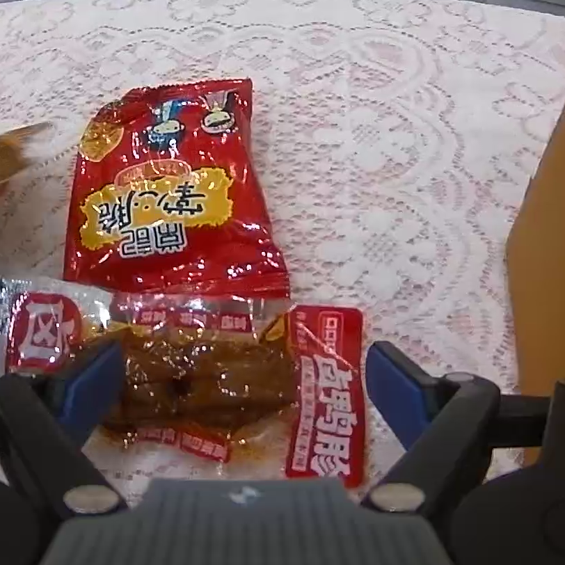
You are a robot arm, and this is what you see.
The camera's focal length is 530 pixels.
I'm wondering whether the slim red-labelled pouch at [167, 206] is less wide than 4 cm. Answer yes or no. No
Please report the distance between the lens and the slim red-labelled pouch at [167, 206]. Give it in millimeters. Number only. 205
